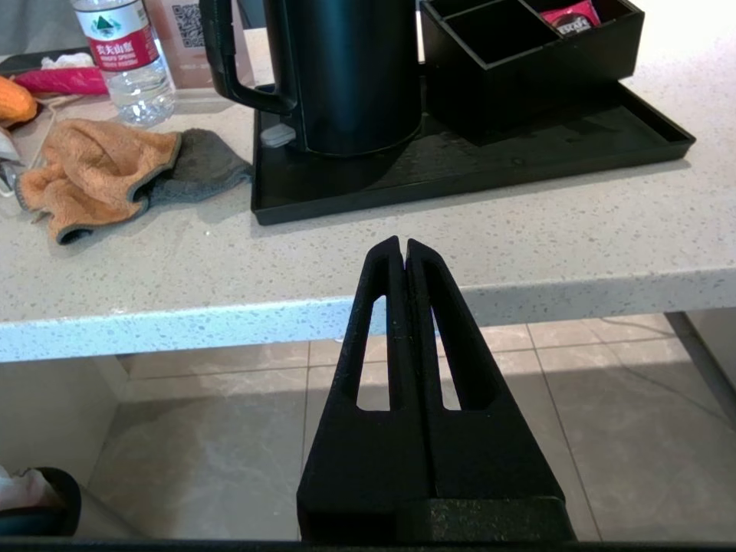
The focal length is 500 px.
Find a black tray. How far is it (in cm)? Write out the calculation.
Location: (602, 135)
Edges: (254, 168), (691, 135)
Size in pixels = √((691 − 254)² + (168 − 135)²) = 438 px
Real size ≈ 37.3 cm
Depth = focal length × real size / size in pixels = 500 × 37.3 / 438 = 42.6 cm
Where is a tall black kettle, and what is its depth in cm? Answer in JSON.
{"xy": [344, 98], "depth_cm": 42.0}
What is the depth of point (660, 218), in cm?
36.4
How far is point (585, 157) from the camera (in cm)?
40.4
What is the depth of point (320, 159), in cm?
46.0
